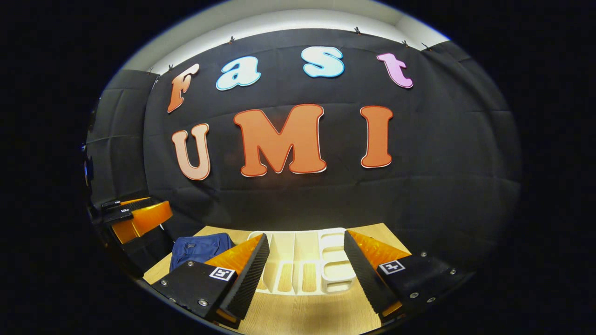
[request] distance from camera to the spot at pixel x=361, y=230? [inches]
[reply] Roughly 27 in from the viewpoint.
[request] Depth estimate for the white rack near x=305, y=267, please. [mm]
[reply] It's about 471 mm away.
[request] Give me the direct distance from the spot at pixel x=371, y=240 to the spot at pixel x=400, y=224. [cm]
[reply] It's about 91 cm.
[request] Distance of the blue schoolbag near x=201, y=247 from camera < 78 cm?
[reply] Yes.
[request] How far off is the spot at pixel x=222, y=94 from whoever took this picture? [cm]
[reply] That's 52 cm.
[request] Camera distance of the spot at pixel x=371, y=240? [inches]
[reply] Its depth is about 5 in.
